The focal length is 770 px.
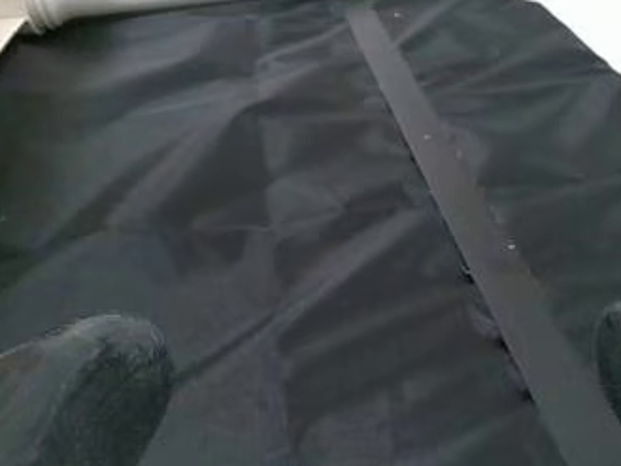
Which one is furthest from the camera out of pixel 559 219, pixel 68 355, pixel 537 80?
pixel 537 80

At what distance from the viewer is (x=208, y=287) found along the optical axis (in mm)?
293

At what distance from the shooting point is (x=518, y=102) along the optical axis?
41.8 centimetres

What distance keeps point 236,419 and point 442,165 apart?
0.180 meters

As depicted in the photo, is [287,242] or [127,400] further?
[287,242]

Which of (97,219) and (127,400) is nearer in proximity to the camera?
(127,400)

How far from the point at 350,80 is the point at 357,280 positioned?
205mm

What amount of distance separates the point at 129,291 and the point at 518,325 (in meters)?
0.145

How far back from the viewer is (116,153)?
395mm

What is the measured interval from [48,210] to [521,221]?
0.683ft

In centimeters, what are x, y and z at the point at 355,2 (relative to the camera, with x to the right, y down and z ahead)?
(3.3, -16.8, 56.5)

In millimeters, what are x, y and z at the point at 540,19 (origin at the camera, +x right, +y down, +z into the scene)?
(155, -143, 516)

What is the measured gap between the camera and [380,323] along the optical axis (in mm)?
264

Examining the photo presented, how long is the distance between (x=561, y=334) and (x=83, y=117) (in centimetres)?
29.5

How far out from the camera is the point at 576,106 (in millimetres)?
406

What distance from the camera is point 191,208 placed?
34.6 centimetres

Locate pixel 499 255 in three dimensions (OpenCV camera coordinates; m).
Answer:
(0.073, 0.009, 0.293)

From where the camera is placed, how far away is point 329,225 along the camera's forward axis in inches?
12.78

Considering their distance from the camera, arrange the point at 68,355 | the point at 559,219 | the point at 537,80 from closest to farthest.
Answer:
the point at 68,355 → the point at 559,219 → the point at 537,80

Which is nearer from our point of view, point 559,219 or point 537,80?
point 559,219

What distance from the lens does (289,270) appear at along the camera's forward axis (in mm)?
297

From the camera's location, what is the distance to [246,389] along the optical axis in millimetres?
242

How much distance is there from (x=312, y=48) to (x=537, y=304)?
0.954ft
